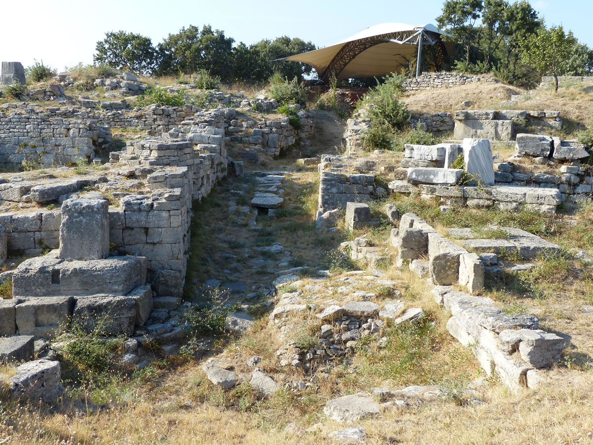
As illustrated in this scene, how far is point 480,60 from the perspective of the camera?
2588 centimetres

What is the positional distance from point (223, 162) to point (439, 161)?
6433 mm

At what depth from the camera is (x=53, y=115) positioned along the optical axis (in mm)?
16375

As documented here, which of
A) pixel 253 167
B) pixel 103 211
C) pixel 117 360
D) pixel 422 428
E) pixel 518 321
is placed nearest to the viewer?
pixel 422 428

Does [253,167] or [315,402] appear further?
[253,167]

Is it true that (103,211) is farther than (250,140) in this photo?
No

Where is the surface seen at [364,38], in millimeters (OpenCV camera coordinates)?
(3891, -10468, 25250)

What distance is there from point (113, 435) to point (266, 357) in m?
2.11

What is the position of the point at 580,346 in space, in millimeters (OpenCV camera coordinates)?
(2806, 1226, 4379)

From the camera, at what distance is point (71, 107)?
17.1 m

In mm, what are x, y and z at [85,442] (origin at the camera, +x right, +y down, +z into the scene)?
(-1818, 1895, 3830)

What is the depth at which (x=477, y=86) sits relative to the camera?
17922mm

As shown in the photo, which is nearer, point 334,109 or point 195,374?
point 195,374

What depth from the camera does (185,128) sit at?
1511 centimetres

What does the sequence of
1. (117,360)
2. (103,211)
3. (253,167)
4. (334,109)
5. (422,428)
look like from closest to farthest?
(422,428) < (117,360) < (103,211) < (253,167) < (334,109)

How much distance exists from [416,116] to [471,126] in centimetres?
204

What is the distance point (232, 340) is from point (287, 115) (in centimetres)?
1407

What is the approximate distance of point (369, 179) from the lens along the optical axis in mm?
10102

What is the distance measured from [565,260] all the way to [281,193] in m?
7.42

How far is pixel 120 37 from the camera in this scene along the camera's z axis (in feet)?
92.2

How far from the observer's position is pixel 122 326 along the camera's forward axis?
599 centimetres

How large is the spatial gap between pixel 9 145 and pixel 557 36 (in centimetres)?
1968

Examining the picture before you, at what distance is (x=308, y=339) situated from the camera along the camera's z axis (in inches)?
220
